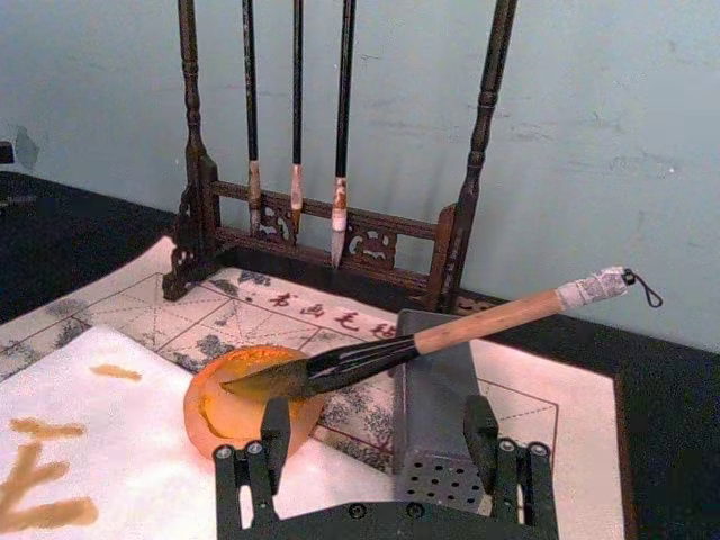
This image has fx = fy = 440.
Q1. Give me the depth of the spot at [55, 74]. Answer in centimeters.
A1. 62.7

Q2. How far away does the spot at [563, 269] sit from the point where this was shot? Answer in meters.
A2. 0.435

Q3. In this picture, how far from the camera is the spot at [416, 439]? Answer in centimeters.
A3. 21.1

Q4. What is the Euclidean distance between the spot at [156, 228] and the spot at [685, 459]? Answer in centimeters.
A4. 58.7

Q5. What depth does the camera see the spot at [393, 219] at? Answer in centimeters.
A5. 35.8

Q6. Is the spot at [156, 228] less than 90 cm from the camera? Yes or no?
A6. Yes

